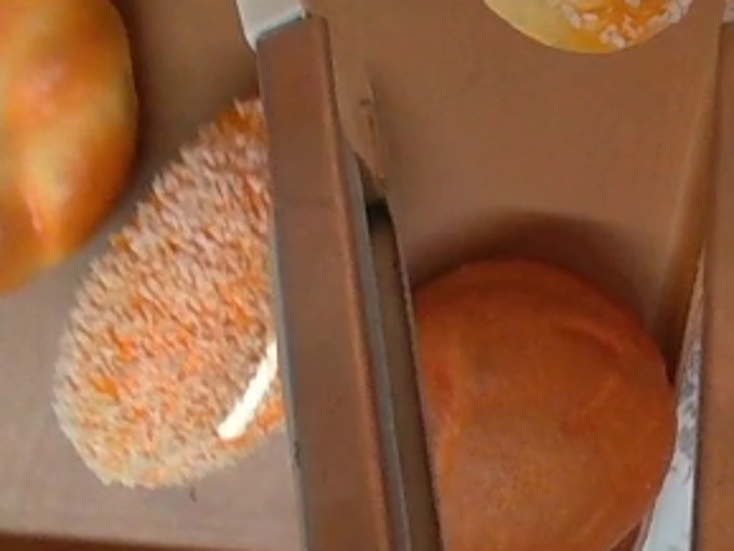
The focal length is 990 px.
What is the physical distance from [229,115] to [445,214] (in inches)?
2.60

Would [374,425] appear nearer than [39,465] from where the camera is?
Yes

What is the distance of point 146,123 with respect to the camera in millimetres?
280

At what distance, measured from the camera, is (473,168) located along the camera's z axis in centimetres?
28.1

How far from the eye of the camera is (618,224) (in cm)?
28.4

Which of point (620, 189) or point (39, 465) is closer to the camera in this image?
point (620, 189)

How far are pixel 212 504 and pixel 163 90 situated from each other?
0.122 metres

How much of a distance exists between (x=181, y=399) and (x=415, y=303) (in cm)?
6.7

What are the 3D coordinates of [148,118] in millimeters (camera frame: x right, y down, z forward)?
(-57, -42, 280)

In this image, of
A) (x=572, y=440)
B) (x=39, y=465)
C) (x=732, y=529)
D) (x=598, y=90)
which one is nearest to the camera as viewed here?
(x=732, y=529)

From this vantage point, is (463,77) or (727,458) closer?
(727,458)

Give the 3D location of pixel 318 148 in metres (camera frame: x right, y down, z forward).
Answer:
(-0.004, -0.011, 0.087)

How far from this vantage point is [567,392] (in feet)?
0.816

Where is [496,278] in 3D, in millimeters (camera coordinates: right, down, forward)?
(35, 1, 267)

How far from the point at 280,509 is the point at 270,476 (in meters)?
0.011

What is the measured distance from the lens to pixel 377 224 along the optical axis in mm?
90

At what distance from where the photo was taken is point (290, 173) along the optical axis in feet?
0.286

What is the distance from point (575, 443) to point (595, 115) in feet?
0.308

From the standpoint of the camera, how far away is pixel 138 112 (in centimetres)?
27.9

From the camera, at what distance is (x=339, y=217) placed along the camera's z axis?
8.4 cm

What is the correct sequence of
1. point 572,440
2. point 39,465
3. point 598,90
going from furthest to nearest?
point 39,465
point 598,90
point 572,440

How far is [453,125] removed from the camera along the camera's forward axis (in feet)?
0.914

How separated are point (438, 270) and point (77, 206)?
0.096 meters
